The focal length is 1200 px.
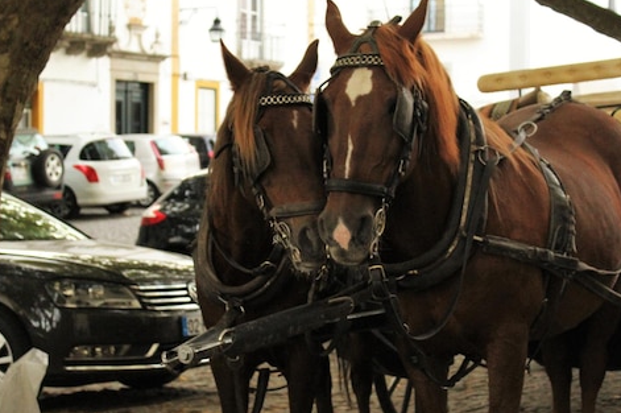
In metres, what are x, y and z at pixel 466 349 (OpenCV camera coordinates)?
(0.59, 0.54, 4.57)

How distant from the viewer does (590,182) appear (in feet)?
17.9

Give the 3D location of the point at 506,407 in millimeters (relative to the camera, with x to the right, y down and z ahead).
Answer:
(703, 717, 4316)

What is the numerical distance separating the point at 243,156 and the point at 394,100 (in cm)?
80

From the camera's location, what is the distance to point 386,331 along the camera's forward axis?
5.48 m

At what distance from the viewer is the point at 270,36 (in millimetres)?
35381

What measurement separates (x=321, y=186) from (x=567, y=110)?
2.02 metres

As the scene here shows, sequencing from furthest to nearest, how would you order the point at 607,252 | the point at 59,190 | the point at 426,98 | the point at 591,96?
the point at 59,190 > the point at 591,96 > the point at 607,252 > the point at 426,98

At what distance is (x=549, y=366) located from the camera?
5978mm

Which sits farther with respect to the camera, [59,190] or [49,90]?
[49,90]

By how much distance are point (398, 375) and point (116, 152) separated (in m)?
17.9

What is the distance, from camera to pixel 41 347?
722 cm

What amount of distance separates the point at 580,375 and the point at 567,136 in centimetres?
119

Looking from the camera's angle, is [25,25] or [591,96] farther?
[591,96]

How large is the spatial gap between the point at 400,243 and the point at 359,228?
0.53 meters

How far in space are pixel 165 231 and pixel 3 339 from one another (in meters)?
5.49

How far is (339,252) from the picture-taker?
12.8 feet

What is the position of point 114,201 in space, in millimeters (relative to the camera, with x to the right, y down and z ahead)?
(-3786, -102, 23092)

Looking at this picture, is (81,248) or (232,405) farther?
(81,248)

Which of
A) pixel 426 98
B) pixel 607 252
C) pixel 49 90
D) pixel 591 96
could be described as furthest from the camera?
pixel 49 90

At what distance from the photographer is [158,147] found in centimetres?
2561

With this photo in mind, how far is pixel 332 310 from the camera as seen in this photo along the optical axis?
458 cm

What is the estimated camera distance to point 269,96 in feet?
15.7
